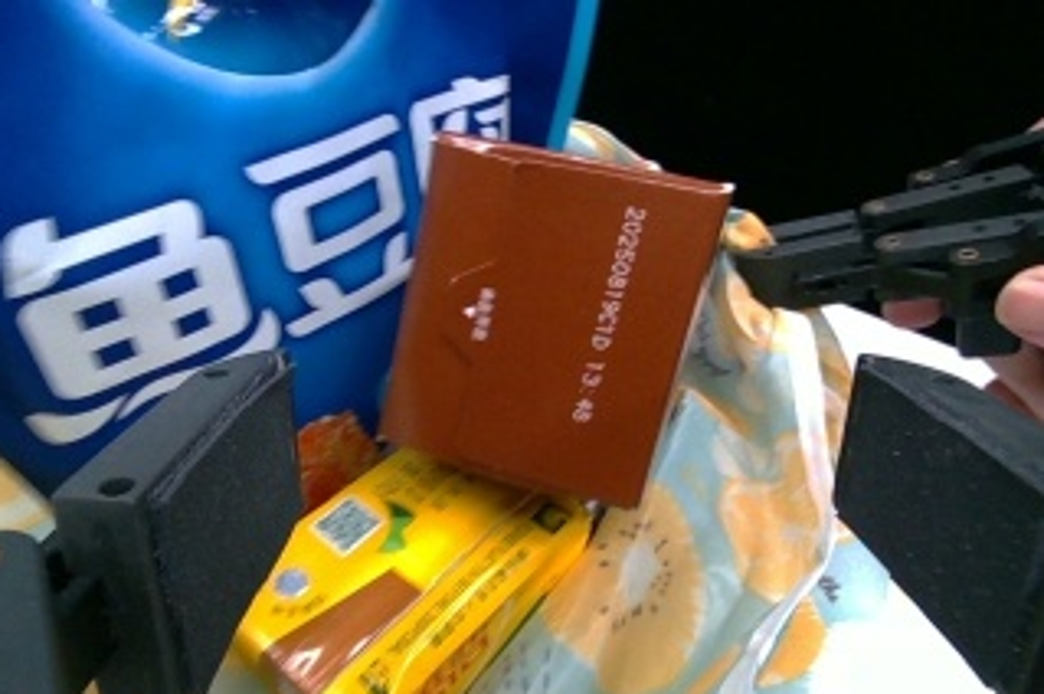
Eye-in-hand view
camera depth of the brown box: 4.8 inches
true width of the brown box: 1.9 inches
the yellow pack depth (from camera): 5.1 inches
